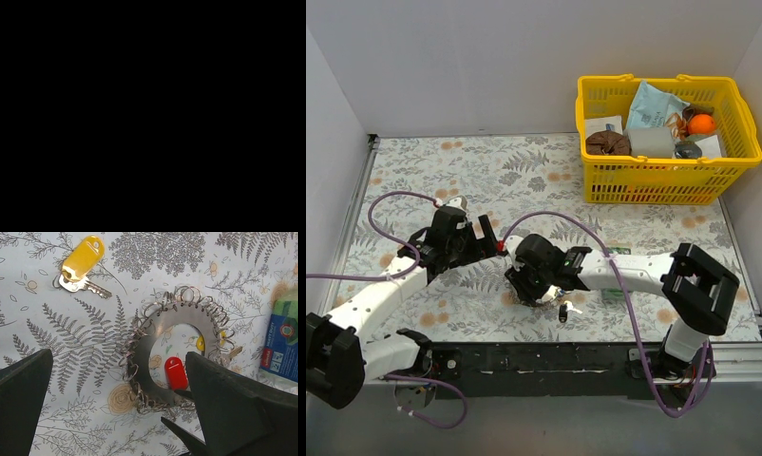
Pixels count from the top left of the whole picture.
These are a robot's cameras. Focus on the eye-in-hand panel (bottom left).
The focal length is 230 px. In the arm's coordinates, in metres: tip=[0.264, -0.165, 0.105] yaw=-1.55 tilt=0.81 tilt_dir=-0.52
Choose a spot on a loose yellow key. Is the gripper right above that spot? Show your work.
Loose yellow key: pixel (84, 259)
Going straight down, the gripper lands at: (76, 331)
Error right in the picture ≈ 0.007 m
Error up in the picture ≈ 0.067 m
Picture right, in the arm's axes = (cos(yaw), sin(yaw)) = (cos(-1.55), sin(-1.55)) = (0.021, -1.000)
Picture up, in the arm's axes = (-sin(yaw), cos(yaw)) = (1.000, 0.021)
Move = error right × picture right + error up × picture up = 0.007 × (0.021, -1.000) + 0.067 × (1.000, 0.021) = (0.067, -0.006) m
Goal = tip + move = (0.264, -0.165) + (0.067, -0.006) = (0.331, -0.171) m
Distance to move = √(0.067² + (-0.006)²) = 0.067 m
Lined up (within 0.02 m)? 0.067 ≥ 0.02, so no
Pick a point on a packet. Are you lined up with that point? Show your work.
Packet: pixel (291, 341)
Going straight down, the gripper lands at: (76, 331)
Error right in the picture ≈ 0.302 m
Error up in the picture ≈ -0.035 m
Picture right, in the arm's axes = (cos(yaw), sin(yaw)) = (cos(-1.55), sin(-1.55)) = (0.021, -1.000)
Picture up, in the arm's axes = (-sin(yaw), cos(yaw)) = (1.000, 0.021)
Move = error right × picture right + error up × picture up = 0.302 × (0.021, -1.000) + (-0.035) × (1.000, 0.021) = (-0.029, -0.303) m
Goal = tip + move = (0.264, -0.165) + (-0.029, -0.303) = (0.235, -0.468) m
Distance to move = √((-0.029)² + (-0.303)²) = 0.304 m
Lined up (within 0.02 m)? 0.304 ≥ 0.02, so no
